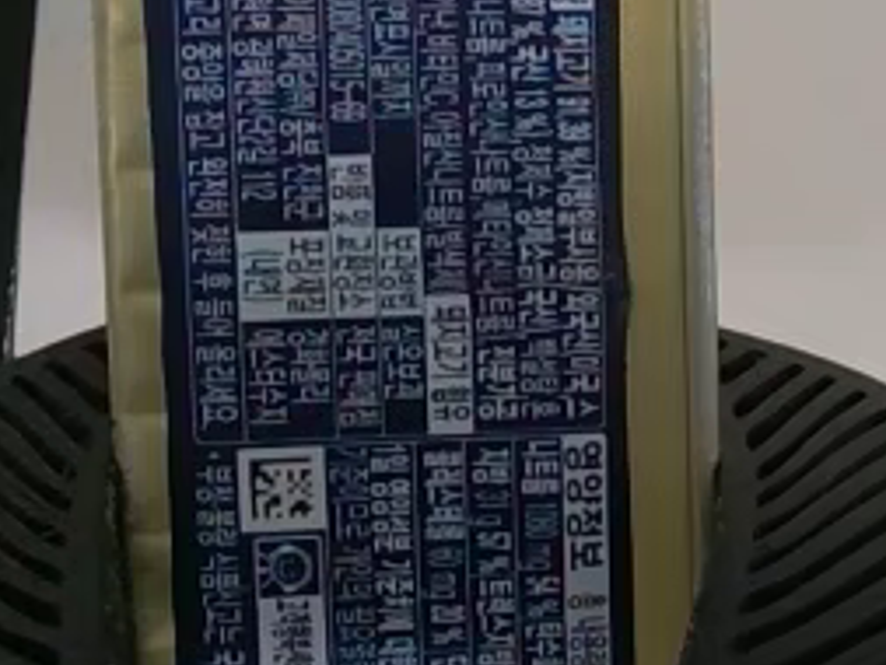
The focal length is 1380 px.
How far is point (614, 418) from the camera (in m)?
0.10
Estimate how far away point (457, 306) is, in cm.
10.3
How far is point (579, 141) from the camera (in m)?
0.10
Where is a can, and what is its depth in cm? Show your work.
Position in the image: (404, 96)
Edge pixels: (109, 328), (714, 300)
Span in pixels = sqrt((714 - 109)**2 + (328 - 300)**2) = 606 px
True span ~ 4.5 cm
Distance = focal length * true span / span in pixels = 1380 * 4.5 / 606 = 10.2 cm
